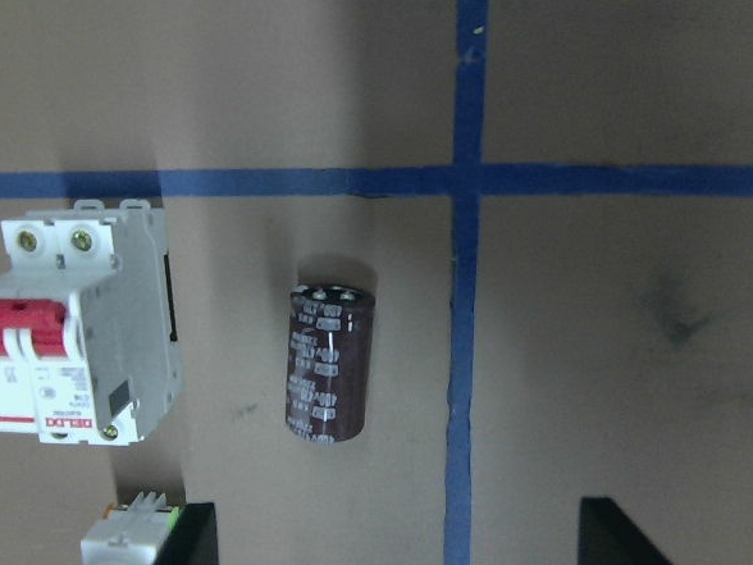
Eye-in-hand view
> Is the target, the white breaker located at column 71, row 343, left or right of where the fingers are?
left
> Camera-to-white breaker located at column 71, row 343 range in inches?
roughly 6.4 inches
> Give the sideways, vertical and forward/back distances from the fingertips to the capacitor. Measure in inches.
left by 0.7 inches, up by 1.9 inches and forward by 1.6 inches
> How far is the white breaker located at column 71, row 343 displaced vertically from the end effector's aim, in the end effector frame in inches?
up by 1.8 inches
